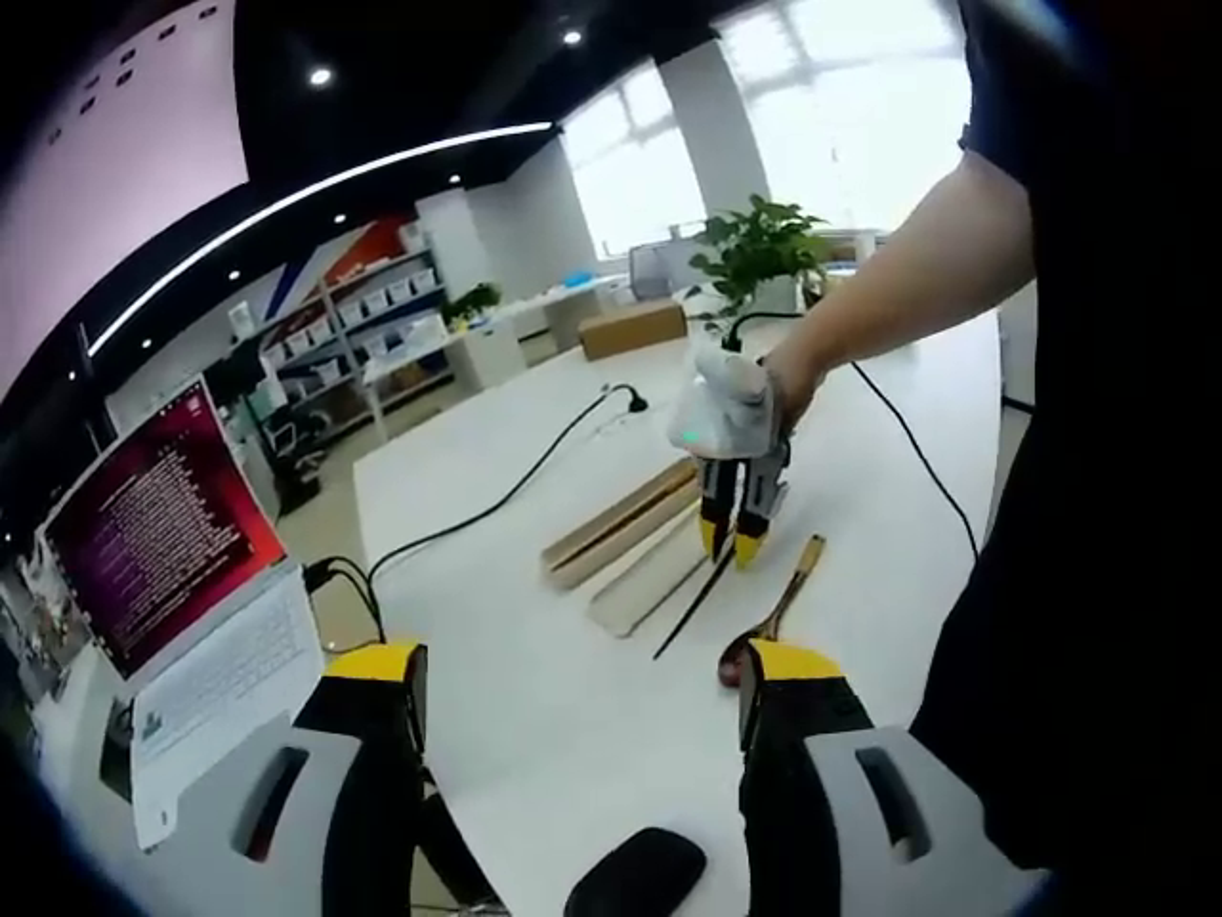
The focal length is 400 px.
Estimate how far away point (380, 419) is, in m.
3.16
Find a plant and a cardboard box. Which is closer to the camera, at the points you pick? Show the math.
Plant: at (482, 297), depth ≈ 322.5 cm
Cardboard box: at (638, 325), depth ≈ 105.8 cm
Depths: 105.8 < 322.5
Closer: cardboard box
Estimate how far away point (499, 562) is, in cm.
47.0
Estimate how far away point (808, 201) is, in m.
2.03
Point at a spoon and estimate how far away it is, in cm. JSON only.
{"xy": [732, 660], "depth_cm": 26.7}
